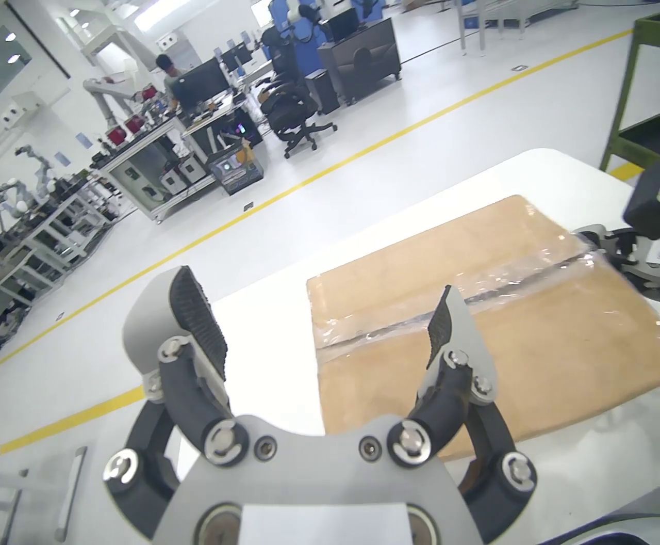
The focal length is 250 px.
Query: From where the camera sits, does the spot at pixel [566, 68] lie nearer than the spot at pixel [395, 105]?
Result: yes
Query: What's the range from the camera to the spot at pixel [333, 194]?
Result: 2.00 metres
Query: How much depth separates the spot at pixel [436, 112] from the spot at pixel [152, 233]?
Result: 0.98 metres
